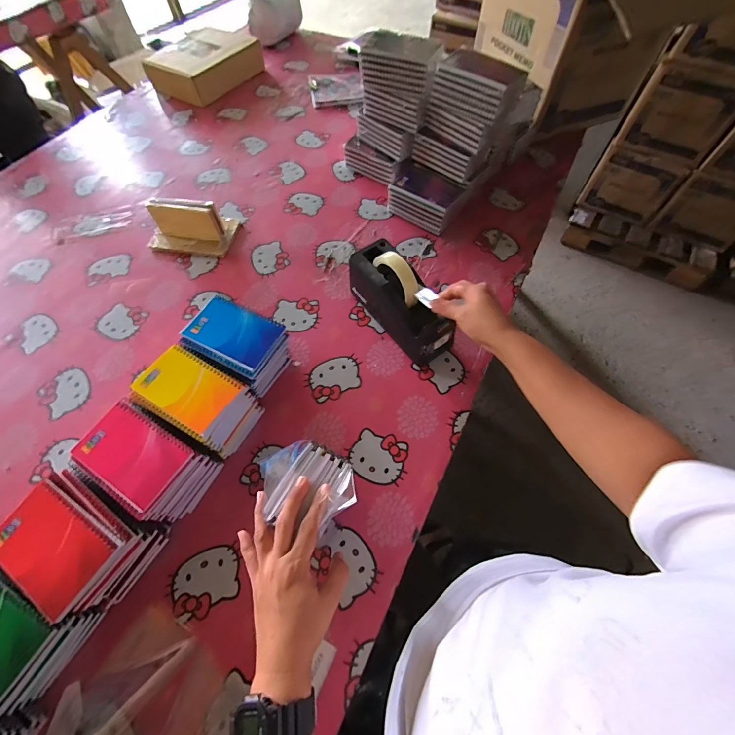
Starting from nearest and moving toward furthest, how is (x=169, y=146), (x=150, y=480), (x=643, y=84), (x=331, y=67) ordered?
(x=150, y=480) → (x=169, y=146) → (x=331, y=67) → (x=643, y=84)

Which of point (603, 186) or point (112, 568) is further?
point (603, 186)

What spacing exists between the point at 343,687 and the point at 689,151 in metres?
2.128

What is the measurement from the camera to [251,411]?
51.6cm

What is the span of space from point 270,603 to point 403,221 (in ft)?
2.261

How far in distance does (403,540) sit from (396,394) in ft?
0.685

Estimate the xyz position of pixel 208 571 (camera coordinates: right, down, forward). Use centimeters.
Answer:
(-20.3, 26.1, 44.1)

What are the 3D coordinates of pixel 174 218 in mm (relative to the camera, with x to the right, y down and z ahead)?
(-366, -282, 654)

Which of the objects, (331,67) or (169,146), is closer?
(169,146)

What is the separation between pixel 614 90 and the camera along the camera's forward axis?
2.669ft

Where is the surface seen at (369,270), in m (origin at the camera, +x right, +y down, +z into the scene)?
(0.004, -0.155, 0.551)

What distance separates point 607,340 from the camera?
60.81 inches

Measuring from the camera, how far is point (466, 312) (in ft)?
1.400

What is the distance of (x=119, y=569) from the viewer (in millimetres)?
395

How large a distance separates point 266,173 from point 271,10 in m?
0.691

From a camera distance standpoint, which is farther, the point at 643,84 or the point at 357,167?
the point at 643,84

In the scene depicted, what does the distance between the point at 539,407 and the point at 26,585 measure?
0.581 m

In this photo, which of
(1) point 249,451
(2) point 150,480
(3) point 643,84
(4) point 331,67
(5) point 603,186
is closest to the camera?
(2) point 150,480

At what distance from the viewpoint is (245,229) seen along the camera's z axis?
730 mm

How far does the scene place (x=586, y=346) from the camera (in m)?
1.549

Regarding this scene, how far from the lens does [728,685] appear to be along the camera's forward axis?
5.68 inches

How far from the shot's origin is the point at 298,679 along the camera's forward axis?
0.278 meters

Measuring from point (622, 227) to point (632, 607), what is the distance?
2005 mm
